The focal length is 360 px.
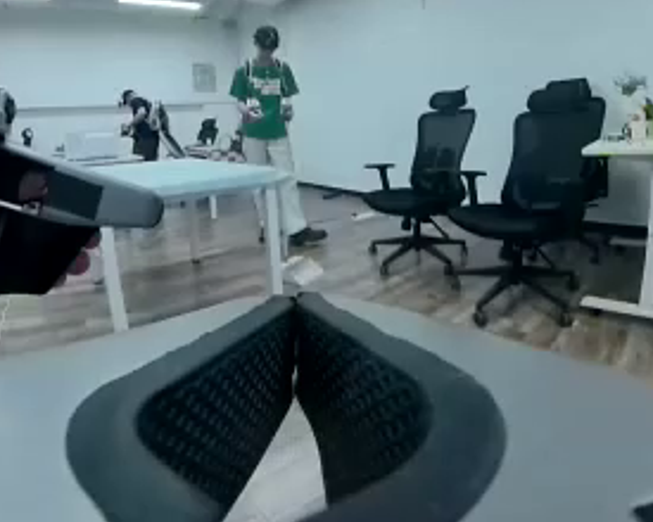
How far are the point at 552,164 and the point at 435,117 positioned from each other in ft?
3.06

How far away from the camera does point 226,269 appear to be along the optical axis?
98.55 inches

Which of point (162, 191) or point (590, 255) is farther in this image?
point (590, 255)

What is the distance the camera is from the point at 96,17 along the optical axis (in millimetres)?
4020

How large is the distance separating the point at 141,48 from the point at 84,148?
340.9cm

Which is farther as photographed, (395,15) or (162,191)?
(395,15)

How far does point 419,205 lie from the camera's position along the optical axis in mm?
2145

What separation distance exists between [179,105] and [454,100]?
484.5cm

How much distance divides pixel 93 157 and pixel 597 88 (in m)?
3.98

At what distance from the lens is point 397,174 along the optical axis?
375.0 centimetres

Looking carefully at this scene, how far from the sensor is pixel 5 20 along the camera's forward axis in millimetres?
3271

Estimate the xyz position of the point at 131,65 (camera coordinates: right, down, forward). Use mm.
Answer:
(-3196, -2944, 4644)

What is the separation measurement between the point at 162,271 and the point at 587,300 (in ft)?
8.21

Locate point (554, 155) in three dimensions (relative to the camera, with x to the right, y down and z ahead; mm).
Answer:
(1250, -483, 1735)

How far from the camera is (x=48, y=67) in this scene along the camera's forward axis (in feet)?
12.97

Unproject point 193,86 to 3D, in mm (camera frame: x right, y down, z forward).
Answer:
(-2312, -2861, 5333)

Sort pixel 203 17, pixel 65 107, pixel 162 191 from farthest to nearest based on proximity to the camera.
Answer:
1. pixel 203 17
2. pixel 65 107
3. pixel 162 191

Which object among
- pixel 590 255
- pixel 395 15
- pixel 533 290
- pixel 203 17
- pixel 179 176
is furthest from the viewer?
pixel 203 17

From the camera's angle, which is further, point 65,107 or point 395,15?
point 65,107

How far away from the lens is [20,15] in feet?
11.02

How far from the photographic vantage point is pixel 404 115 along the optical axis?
3.43m

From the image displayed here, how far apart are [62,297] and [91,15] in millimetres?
4876

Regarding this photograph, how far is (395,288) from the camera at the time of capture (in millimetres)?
2106
